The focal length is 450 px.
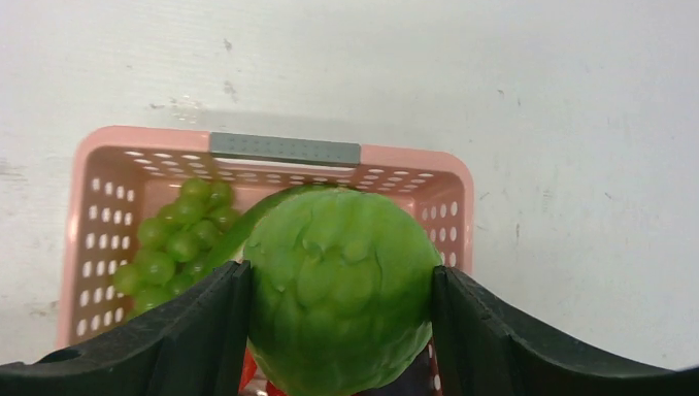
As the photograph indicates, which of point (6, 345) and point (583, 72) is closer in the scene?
point (6, 345)

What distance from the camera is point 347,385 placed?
12.9cm

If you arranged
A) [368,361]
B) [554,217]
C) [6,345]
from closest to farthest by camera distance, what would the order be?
[368,361]
[6,345]
[554,217]

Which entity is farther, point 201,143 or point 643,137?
point 643,137

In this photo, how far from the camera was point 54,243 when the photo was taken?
292 mm

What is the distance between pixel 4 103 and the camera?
0.30 m

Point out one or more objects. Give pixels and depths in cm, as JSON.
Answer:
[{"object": "pink basket", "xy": [283, 149], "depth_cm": 23.9}, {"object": "green leafy ball", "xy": [338, 285], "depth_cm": 12.5}]

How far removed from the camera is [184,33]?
32.2 cm

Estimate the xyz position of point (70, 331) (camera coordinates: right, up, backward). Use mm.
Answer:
(-141, -67, -221)

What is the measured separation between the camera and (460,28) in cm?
35.7

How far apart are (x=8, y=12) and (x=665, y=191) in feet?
1.68

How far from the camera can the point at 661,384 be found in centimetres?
4.2

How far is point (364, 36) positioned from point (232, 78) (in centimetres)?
10.4

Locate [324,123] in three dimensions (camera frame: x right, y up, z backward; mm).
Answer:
(-18, 54, -330)

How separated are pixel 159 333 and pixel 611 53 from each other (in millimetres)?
416

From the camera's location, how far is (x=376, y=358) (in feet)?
0.42

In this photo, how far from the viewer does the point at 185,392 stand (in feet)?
0.28

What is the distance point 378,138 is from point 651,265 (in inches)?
9.67
